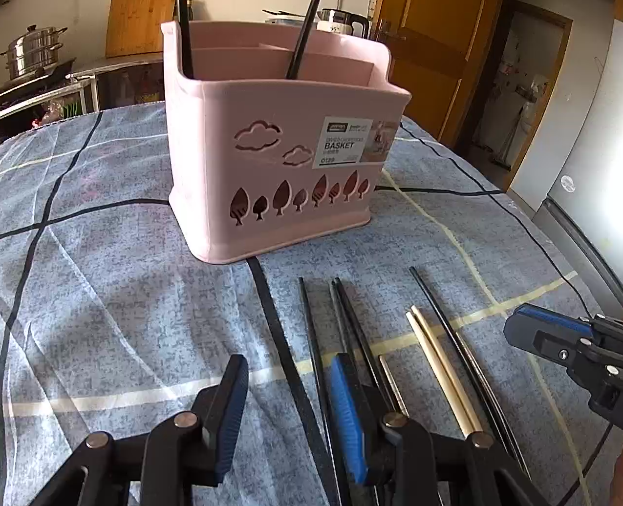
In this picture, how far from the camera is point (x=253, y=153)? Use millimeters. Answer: 146 millimeters, roughly.
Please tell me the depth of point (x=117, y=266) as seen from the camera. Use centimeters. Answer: The camera is 15.6 centimeters from point (x=117, y=266).
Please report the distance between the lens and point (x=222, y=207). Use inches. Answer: That's 6.3 inches.
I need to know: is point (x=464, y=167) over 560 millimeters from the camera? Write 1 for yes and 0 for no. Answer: 0
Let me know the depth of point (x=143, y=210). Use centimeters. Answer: Somewhere near 19.9 centimeters.
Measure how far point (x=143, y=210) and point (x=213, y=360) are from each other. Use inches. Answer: 5.3 inches or so.
